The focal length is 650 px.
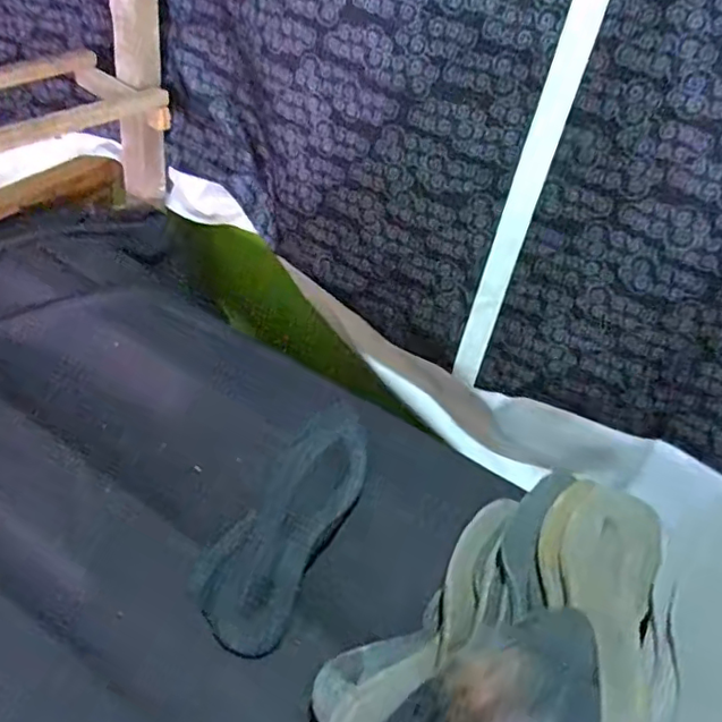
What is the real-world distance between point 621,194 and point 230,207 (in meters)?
0.54

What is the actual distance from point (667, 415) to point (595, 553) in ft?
1.07

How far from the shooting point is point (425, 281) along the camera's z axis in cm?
78.1

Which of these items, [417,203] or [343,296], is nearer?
[417,203]

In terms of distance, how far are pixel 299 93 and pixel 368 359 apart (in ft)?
1.24

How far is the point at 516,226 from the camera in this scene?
2.365 ft

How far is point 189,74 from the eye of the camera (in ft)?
2.91

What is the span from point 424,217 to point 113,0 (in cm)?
53.1

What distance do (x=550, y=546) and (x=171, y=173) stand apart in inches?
30.93

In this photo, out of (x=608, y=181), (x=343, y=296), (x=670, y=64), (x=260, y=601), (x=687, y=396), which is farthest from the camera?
(x=343, y=296)

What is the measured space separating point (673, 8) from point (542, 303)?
306mm

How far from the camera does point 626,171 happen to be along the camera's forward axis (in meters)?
0.66

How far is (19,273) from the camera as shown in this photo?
0.81m

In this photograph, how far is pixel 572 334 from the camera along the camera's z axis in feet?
2.52

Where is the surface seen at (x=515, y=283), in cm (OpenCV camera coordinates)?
(16.9, -9.0, 76.1)

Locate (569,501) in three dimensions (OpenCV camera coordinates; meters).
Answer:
(0.159, 0.108, 0.543)

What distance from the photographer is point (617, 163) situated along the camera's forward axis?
65.9 centimetres

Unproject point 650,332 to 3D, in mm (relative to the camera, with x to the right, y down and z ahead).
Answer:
(298, -33, 732)

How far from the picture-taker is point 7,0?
3.198 feet

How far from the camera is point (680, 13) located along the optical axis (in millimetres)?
575

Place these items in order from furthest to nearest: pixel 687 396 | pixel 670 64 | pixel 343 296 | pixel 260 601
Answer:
pixel 343 296, pixel 687 396, pixel 670 64, pixel 260 601

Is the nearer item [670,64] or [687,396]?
[670,64]

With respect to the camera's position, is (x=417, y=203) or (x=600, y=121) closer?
(x=600, y=121)
